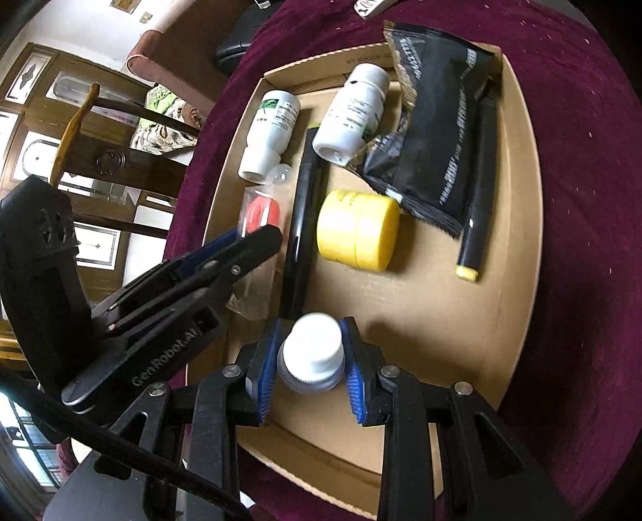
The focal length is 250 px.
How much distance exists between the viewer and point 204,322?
0.282 feet

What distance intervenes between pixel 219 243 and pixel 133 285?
68mm

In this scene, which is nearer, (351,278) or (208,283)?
(208,283)

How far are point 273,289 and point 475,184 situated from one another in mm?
145

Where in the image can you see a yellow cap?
(467, 273)

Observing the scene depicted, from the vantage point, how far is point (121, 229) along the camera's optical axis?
1.840 ft

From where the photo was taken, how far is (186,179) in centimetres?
26.3

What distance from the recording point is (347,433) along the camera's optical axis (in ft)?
0.453

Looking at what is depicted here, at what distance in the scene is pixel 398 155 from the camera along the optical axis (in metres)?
0.113

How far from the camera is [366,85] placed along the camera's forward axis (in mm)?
124

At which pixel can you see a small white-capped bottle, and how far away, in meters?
[313,348], 0.092 meters

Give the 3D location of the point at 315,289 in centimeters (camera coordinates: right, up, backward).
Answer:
(0.4, -1.6, -16.2)

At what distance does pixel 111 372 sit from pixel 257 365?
0.179 feet

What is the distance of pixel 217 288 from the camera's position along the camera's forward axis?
99 millimetres

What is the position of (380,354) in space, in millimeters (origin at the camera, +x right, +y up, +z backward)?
(27, -34, -88)

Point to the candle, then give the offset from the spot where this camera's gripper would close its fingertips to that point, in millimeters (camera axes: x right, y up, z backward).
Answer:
[262,213], offset (-31, 70, -24)

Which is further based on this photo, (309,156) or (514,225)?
(309,156)

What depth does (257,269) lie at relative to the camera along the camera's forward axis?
152 mm

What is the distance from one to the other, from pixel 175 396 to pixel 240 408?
24mm

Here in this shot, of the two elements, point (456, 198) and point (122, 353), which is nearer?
point (122, 353)
